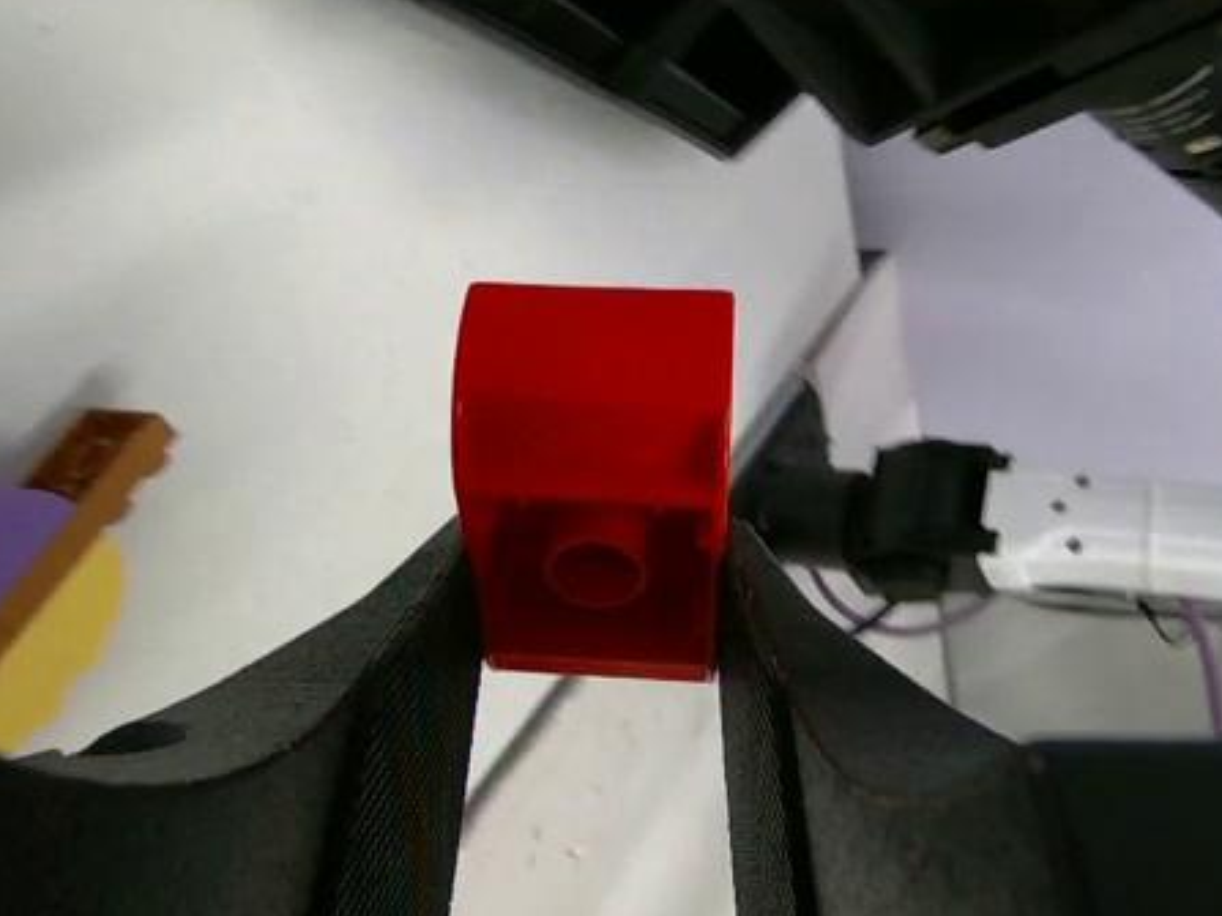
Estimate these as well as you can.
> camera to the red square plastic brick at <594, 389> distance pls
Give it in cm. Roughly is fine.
Around 12 cm
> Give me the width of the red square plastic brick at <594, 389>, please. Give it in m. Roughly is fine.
Around 0.03 m
